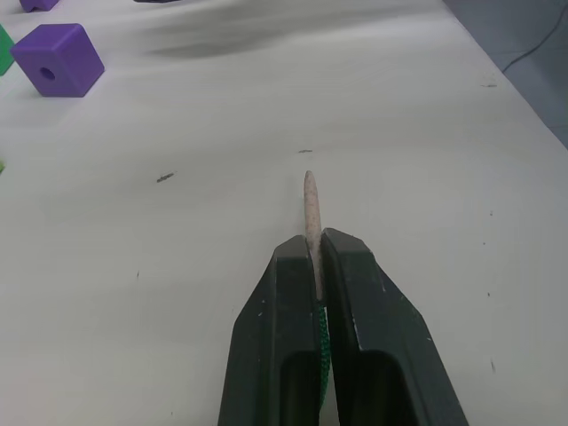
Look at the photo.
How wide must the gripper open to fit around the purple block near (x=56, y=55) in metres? 0.041 m
